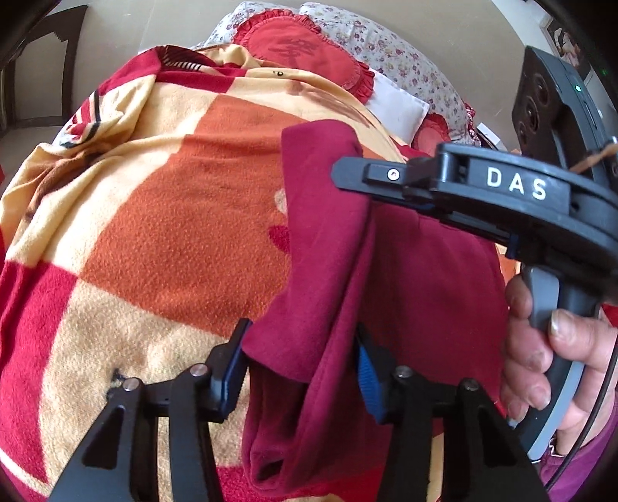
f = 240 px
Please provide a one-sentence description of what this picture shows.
A hand-held gripper device with black jaws is positioned at a maroon piece of fabric lying on a bed covered with a patterned orange, cream and red blanket, with pillows in the background.
Distance from camera: which is greater, the spot at (382, 375) or the spot at (242, 329)? Answer in JSON.
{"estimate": "spot at (242, 329)"}
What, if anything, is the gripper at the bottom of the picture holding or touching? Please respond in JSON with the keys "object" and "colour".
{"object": "folded piece of fabric", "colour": "maroon"}
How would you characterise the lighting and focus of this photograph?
Evenly lit and mostly in focus.
